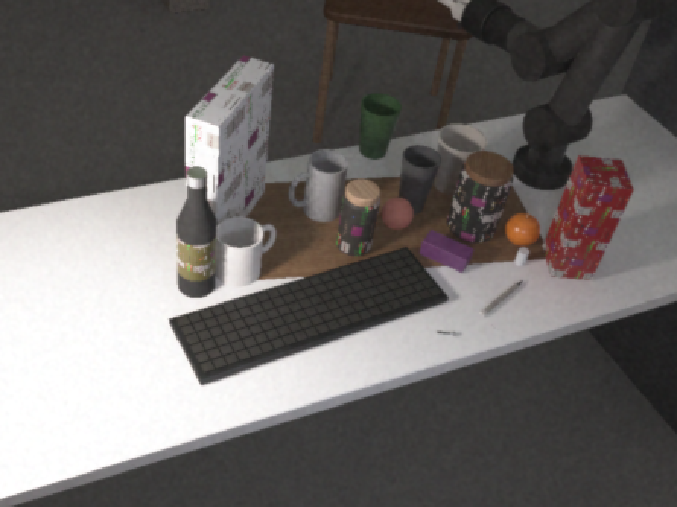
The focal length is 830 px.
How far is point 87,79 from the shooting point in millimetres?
2798

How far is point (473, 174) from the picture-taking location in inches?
55.19

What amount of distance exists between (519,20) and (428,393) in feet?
2.951

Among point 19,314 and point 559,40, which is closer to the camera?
point 19,314

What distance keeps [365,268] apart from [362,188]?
0.135 metres

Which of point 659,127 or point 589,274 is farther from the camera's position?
point 659,127

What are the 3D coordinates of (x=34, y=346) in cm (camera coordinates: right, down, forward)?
(-44.7, 13.6, 121.1)

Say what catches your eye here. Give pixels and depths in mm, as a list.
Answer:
- mug (241, 261): 1306 mm
- box (586, 216): 1359 mm
- jar (358, 216): 1362 mm
- ball (397, 213): 1454 mm

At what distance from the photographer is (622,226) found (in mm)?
1580

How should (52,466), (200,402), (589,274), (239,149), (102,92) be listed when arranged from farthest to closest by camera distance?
(102,92)
(589,274)
(239,149)
(200,402)
(52,466)

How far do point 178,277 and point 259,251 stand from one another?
0.437 feet

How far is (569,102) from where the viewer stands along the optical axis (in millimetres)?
1506

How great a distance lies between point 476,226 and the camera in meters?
1.459

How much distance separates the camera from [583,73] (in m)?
1.458

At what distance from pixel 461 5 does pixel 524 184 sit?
384 millimetres

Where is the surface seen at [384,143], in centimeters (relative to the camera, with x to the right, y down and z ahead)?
(8.8, -21.1, 161.1)

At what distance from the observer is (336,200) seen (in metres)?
1.461

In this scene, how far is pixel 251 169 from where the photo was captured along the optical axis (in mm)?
1412
